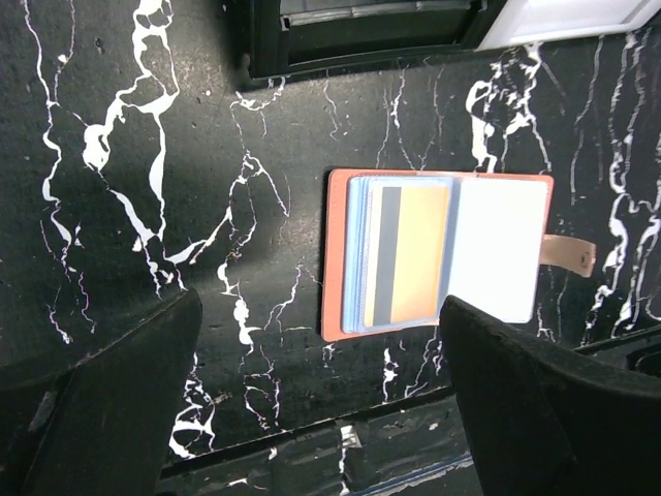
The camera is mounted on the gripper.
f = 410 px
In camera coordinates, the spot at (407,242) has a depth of 24.6cm.
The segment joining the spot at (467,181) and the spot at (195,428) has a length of 22.3cm.
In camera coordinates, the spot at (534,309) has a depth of 31.7cm.
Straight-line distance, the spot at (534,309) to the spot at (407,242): 14.5cm.
